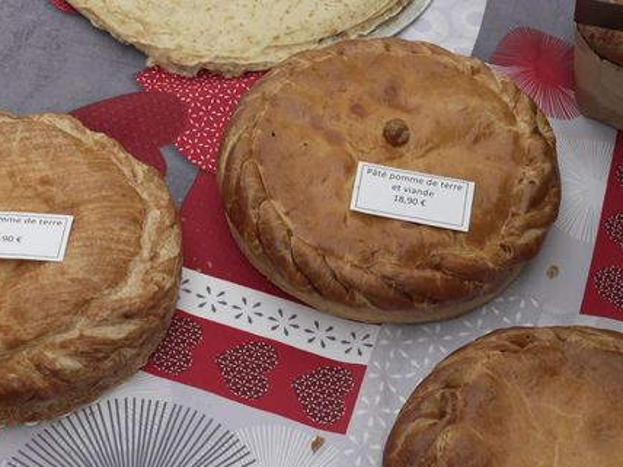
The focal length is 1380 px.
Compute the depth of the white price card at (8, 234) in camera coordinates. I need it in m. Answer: Roughly 1.041 metres.
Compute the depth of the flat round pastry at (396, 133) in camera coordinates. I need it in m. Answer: Roughly 1.076 metres.
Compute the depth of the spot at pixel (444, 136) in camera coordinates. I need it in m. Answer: Roughly 1.094 metres.
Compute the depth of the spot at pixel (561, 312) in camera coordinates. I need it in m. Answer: Roughly 1.118 metres.
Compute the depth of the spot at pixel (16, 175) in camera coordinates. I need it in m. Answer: Roughly 1.078 metres.
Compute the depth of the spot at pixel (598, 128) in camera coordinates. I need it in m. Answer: Roughly 1.209 metres.
